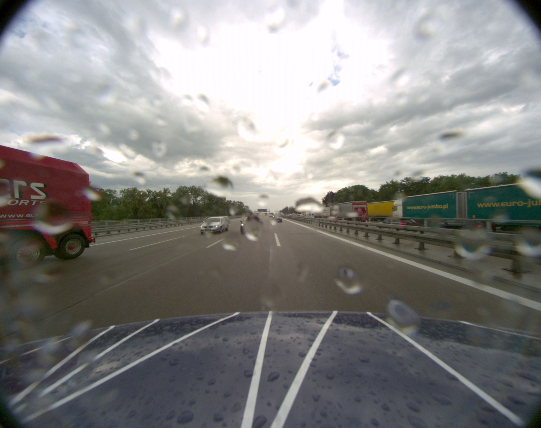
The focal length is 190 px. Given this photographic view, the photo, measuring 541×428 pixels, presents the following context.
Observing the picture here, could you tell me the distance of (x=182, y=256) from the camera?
8050mm

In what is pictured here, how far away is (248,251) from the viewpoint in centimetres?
869

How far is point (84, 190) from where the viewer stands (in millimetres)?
8102

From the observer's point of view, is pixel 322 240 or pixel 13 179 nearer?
pixel 13 179

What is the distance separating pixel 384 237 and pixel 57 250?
42.7 feet

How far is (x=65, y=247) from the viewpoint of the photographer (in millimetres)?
7296

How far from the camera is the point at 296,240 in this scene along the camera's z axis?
11.8m

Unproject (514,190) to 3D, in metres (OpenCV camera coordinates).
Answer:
(18.70, -1.96, 14.63)

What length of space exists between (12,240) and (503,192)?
2827cm

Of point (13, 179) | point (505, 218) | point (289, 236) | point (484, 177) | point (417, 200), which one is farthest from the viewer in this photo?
point (484, 177)

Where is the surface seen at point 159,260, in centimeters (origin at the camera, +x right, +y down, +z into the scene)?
(-424, 170, 723)

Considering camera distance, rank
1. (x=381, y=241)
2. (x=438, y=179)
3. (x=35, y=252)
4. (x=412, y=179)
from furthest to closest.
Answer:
1. (x=412, y=179)
2. (x=438, y=179)
3. (x=381, y=241)
4. (x=35, y=252)

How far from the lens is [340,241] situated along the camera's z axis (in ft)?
34.8

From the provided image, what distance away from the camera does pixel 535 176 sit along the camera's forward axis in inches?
1779

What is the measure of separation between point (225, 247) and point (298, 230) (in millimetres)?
9529

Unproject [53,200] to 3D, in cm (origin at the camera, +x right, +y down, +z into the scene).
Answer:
(-797, -59, 693)

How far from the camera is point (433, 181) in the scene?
62379 millimetres

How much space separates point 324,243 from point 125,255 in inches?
378

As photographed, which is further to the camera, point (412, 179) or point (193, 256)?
point (412, 179)

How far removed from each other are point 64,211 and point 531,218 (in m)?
27.5

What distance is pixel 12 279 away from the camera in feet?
18.1

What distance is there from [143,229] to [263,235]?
18.0 metres
